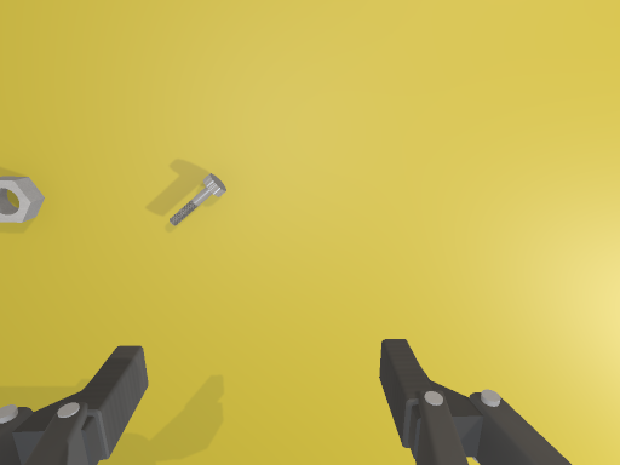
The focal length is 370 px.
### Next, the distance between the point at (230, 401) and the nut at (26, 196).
20.0 cm

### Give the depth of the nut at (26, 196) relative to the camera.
21.9 cm

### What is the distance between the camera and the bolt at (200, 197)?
22.8 cm

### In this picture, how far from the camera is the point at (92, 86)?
21.5 cm

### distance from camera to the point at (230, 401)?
28.9 cm

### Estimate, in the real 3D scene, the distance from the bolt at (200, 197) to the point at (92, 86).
8.8 cm

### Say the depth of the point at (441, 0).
21.0 cm

